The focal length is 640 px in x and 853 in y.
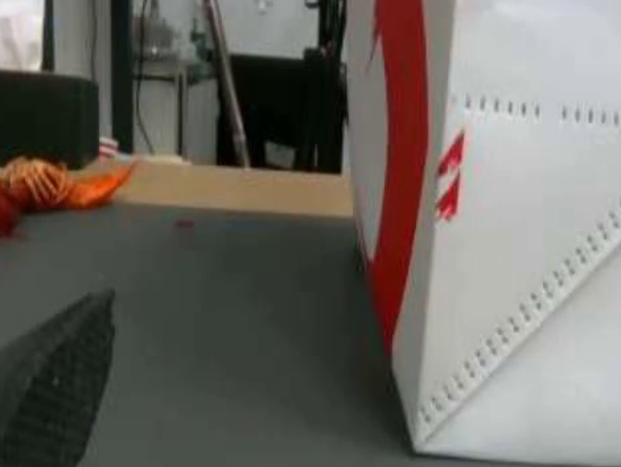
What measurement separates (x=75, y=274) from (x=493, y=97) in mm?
272

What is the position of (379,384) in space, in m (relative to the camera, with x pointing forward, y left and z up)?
(0.276, -0.030, -0.049)

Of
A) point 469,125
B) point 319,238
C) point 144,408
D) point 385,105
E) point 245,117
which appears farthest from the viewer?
point 245,117

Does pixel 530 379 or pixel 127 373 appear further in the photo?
pixel 127 373

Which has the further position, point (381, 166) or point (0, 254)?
point (0, 254)

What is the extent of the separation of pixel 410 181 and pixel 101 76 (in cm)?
122.5

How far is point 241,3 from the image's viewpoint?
2.742 meters

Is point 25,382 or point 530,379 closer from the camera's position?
point 25,382

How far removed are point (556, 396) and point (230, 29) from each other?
265.9 cm

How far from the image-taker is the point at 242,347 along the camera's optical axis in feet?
1.002

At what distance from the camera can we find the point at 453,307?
219mm

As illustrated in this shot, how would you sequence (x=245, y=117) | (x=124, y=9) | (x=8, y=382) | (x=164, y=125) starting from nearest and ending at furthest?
1. (x=8, y=382)
2. (x=124, y=9)
3. (x=164, y=125)
4. (x=245, y=117)

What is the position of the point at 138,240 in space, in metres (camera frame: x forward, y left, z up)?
(0.472, 0.126, -0.004)

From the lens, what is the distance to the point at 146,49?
1.818 metres

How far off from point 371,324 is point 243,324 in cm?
6.9

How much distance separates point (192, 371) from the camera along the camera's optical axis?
0.278 metres

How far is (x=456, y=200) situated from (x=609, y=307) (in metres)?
0.064

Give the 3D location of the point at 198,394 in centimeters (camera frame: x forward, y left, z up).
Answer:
(25.8, 4.5, -4.9)

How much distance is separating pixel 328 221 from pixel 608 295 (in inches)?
14.09

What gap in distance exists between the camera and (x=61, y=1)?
113.0 centimetres

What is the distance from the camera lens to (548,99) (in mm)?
214

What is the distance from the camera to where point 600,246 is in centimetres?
22.0

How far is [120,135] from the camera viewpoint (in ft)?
4.762
